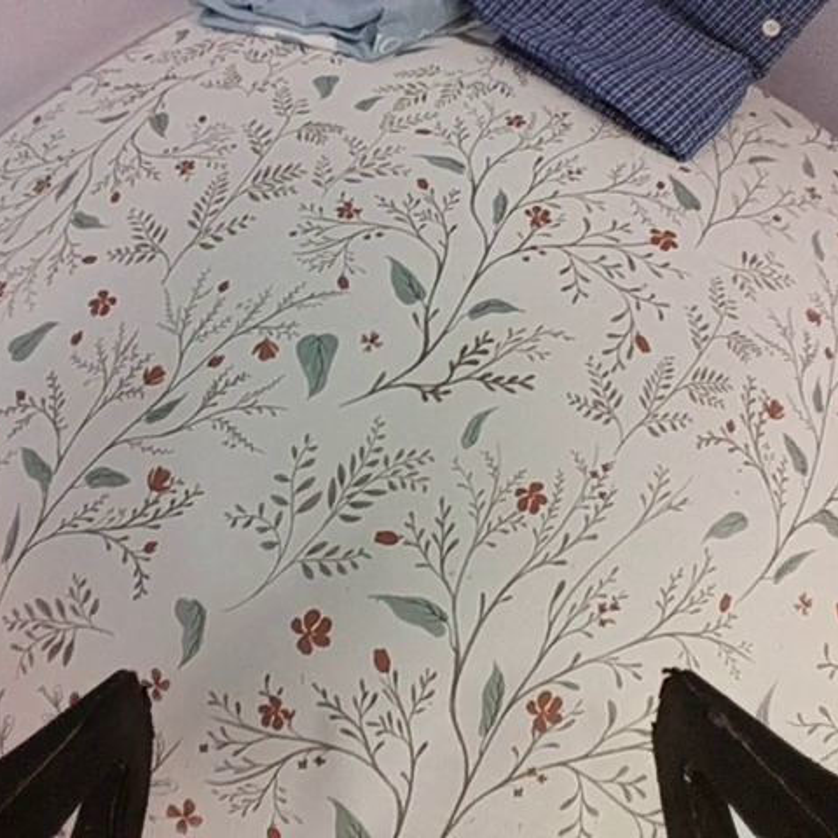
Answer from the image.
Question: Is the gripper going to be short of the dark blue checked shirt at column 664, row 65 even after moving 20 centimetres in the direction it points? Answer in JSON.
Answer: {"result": true}

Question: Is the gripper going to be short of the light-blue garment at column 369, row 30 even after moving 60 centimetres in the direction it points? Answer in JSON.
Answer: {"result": false}

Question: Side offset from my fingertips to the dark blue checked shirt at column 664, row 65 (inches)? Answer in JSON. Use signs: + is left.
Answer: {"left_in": -7.4}

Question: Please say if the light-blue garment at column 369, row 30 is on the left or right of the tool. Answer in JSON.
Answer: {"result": "left"}

